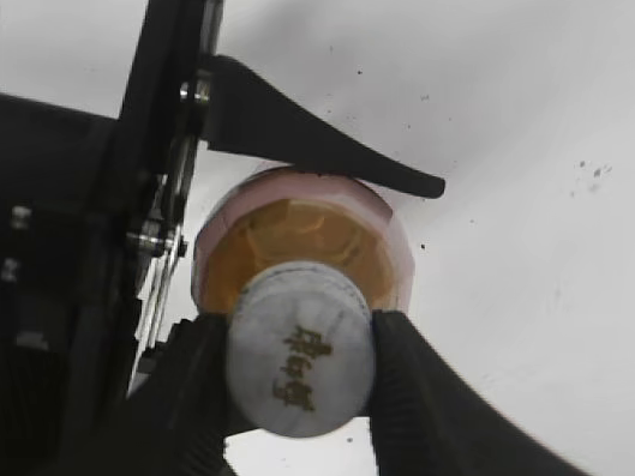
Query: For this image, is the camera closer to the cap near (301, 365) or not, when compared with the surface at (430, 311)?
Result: yes
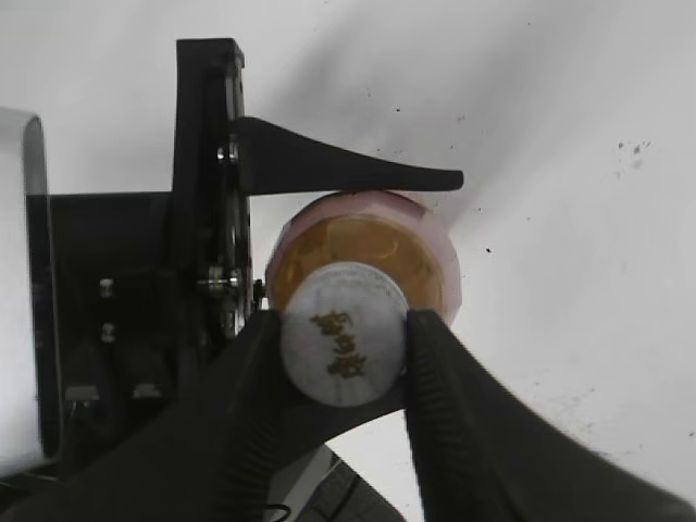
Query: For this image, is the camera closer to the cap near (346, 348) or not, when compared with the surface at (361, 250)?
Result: yes
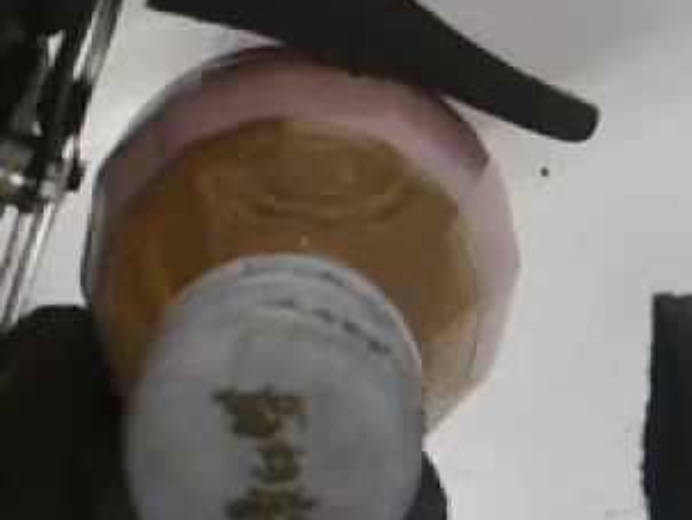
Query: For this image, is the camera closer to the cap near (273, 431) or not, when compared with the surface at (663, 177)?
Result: yes
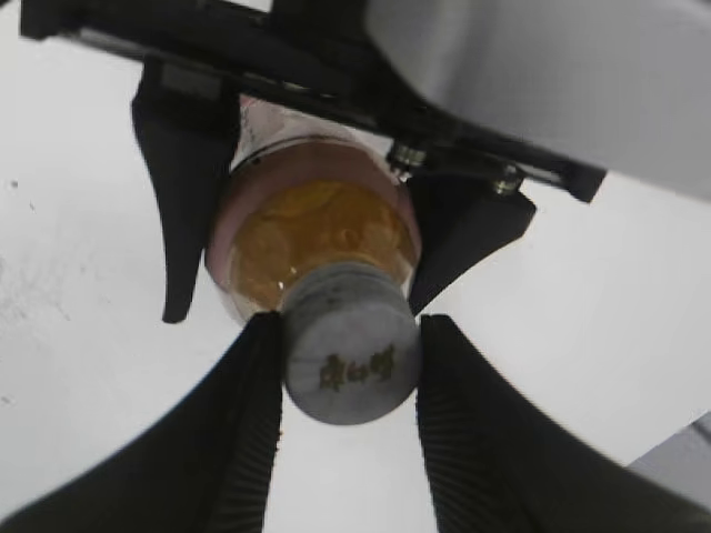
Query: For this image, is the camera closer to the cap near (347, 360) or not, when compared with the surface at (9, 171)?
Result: yes
